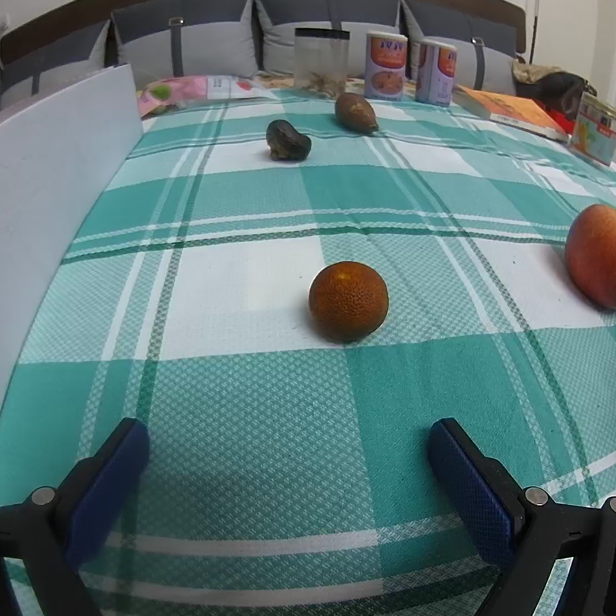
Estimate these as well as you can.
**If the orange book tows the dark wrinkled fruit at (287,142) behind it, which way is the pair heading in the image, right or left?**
right

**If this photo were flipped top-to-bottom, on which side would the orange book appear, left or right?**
right

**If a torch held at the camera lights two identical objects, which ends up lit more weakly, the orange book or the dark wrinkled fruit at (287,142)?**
the orange book

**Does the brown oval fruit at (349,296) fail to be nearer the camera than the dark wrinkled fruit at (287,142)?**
no

